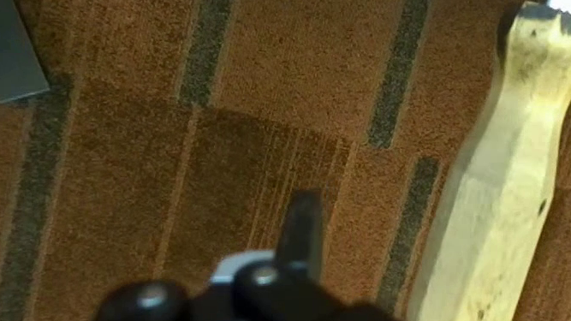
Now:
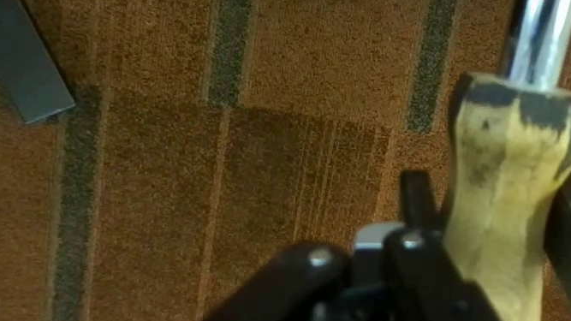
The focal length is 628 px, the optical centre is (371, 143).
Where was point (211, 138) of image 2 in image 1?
[177, 135]
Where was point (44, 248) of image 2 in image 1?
out of view
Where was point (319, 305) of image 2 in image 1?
on the gripper
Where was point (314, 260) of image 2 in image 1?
on the gripper
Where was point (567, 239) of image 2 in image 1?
on the gripper
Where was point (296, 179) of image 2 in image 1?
[257, 182]
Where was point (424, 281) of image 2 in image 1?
on the gripper
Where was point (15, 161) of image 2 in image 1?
out of view
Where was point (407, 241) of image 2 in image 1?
on the gripper
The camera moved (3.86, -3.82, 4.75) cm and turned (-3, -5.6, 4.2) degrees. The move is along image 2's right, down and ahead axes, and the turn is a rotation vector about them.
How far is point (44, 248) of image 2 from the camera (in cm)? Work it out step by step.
In image 1: out of view, so can't triangulate
Depth by eye ~ 97.1 cm
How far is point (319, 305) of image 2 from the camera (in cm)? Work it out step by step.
In image 1: it moves with the camera, so can't triangulate
Depth by eye ~ 11.1 cm
